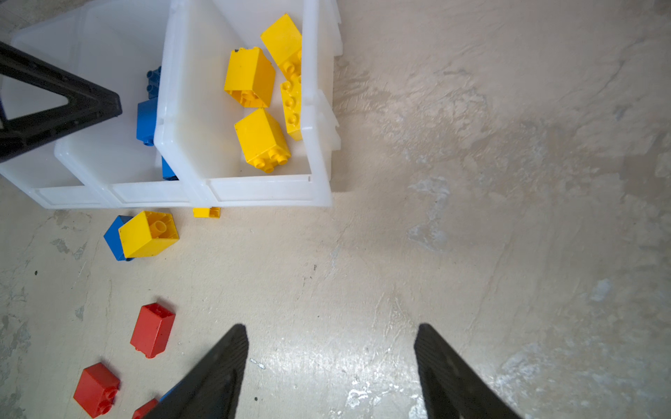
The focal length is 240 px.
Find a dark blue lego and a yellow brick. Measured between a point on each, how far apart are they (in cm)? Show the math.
Dark blue lego: at (113, 239), depth ≈ 27.0 cm
Yellow brick: at (148, 234), depth ≈ 23.5 cm
Difference across the image ≈ 6.8 cm
Depth difference = 27.0 − 23.5 = 3.5 cm
Straight-line distance = √(difference across the image² + depth difference²) = √(6.8² + 3.5²) = 7.6 cm
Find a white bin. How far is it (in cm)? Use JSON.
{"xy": [96, 169], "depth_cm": 22.8}
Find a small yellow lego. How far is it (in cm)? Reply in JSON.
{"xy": [250, 73], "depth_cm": 21.8}
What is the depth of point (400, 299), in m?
0.19
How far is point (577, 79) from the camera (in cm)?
17.7
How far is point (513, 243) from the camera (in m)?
0.18
